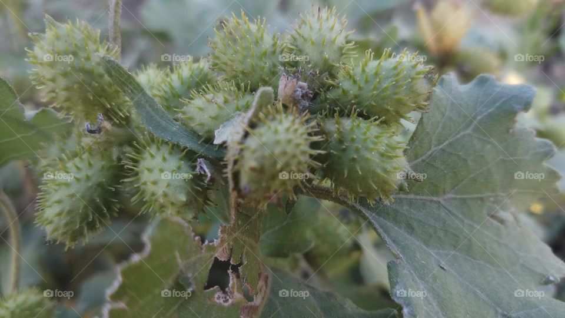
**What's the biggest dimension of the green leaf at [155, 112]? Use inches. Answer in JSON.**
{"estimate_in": 1.1}

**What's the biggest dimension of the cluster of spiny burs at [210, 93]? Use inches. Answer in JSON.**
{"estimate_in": 2.9}

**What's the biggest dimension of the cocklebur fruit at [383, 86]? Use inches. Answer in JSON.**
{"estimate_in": 0.8}

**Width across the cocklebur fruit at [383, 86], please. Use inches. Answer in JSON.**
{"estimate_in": 0.5}

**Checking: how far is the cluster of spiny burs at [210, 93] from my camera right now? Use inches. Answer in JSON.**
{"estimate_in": 5.3}

